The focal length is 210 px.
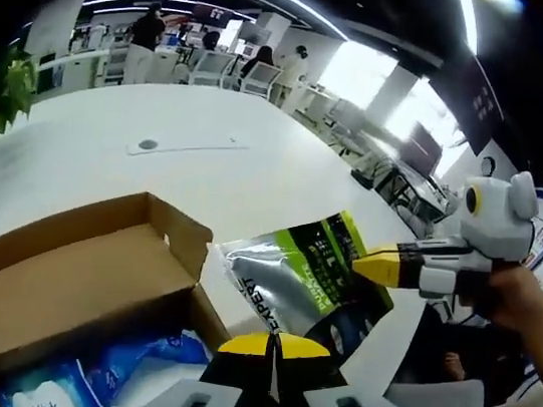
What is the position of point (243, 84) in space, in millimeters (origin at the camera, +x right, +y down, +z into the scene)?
(-367, -1580, 2457)

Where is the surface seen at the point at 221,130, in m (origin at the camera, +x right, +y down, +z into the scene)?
(-0.135, -0.201, 0.543)

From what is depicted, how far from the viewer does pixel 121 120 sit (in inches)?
16.17

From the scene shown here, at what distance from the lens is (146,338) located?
11.3 cm

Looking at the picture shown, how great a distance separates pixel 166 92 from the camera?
2.142ft

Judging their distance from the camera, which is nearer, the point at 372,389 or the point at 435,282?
the point at 435,282

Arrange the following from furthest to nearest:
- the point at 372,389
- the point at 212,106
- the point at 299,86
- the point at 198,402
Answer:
the point at 299,86
the point at 212,106
the point at 372,389
the point at 198,402

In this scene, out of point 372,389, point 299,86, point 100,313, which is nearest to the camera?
point 100,313

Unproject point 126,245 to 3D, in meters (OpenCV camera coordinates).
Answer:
(-0.148, 0.037, 0.177)

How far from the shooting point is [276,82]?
294.6 cm

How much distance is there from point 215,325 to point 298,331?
5.6cm

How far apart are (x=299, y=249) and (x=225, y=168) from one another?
0.294 metres

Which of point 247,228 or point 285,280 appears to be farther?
point 247,228

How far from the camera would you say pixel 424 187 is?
870mm

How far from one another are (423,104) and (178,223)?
4.722 metres

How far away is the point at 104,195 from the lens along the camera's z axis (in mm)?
247

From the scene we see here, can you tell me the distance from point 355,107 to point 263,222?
439.8 centimetres

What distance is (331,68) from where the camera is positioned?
411.3 cm

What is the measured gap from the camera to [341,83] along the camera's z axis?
13.322 feet

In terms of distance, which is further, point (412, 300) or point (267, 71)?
point (267, 71)

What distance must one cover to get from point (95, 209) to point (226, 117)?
531 millimetres

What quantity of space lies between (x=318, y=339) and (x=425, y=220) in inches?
72.80

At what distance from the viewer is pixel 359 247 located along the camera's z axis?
18.5 centimetres
